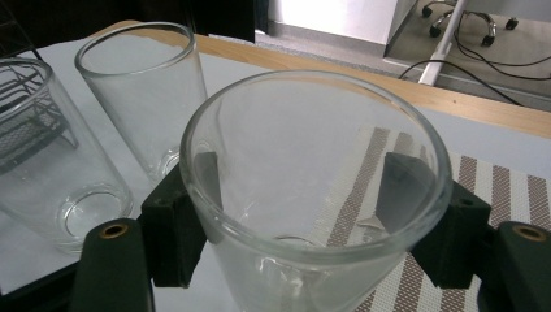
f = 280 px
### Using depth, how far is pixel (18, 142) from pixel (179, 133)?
~7.2 cm

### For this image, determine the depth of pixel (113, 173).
~18.0 cm

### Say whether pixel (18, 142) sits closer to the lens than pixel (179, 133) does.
yes

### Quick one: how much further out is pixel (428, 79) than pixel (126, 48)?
~124.9 cm

